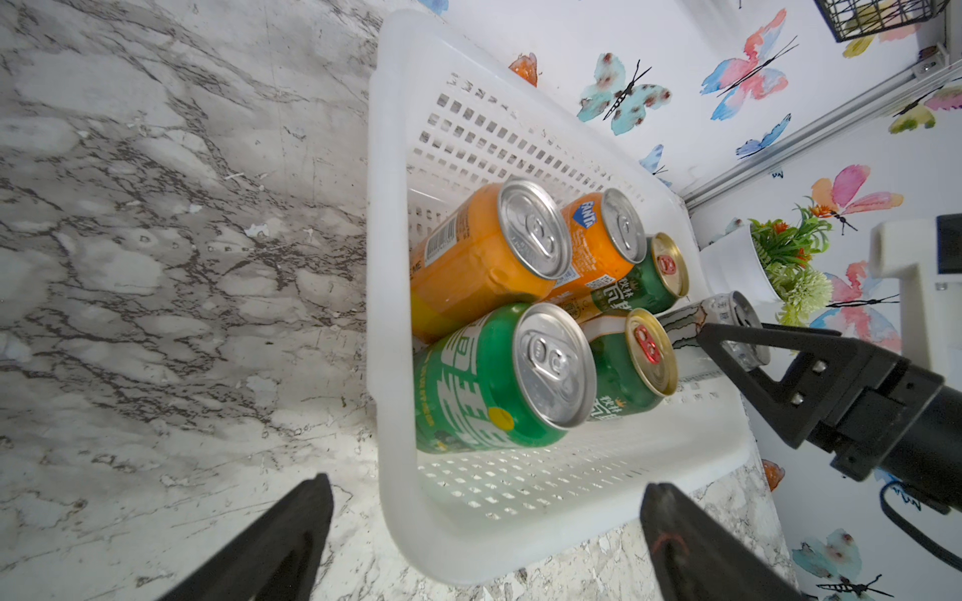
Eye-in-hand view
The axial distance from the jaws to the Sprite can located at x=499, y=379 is 4.8 centimeters.
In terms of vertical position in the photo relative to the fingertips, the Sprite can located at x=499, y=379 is further up.
